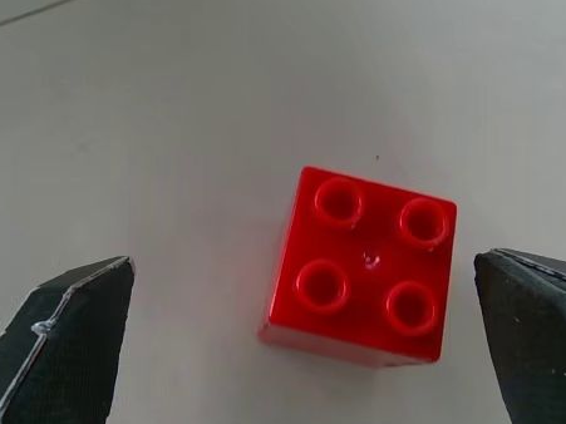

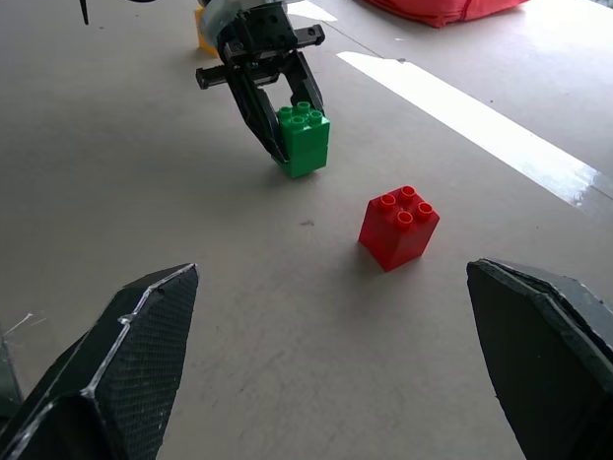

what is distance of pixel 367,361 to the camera Around 202 mm
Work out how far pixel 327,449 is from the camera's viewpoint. Around 175 mm
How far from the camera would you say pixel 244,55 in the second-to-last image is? Around 141 mm
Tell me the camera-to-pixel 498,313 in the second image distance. Around 84 mm
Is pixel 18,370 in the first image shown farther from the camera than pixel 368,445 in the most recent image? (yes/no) No
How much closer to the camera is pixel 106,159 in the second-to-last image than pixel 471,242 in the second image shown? 132 mm
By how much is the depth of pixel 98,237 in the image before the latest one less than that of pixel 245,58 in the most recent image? 151 mm
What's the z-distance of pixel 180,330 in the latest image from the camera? Around 88 mm
